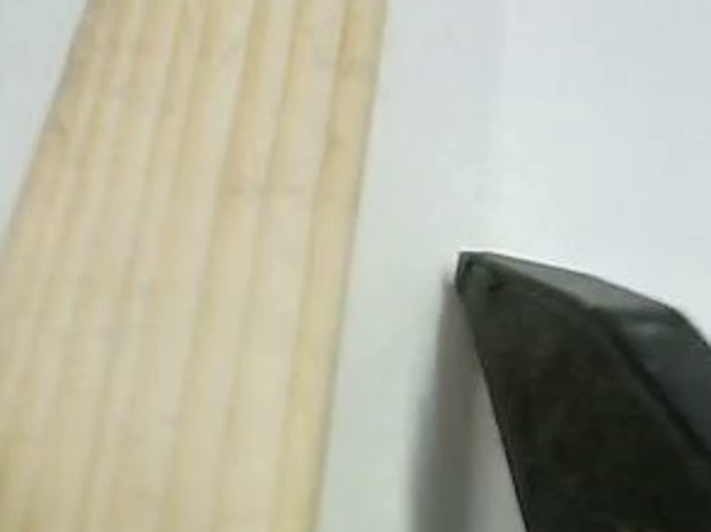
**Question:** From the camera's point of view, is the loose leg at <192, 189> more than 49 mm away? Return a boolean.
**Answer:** True

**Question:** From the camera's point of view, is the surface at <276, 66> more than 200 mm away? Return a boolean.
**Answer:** False

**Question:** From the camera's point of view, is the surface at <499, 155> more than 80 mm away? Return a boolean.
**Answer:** True

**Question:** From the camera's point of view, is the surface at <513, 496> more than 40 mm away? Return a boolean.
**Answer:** True

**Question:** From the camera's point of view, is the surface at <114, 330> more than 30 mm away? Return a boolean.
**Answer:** True

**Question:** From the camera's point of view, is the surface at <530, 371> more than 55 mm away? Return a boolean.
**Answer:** True

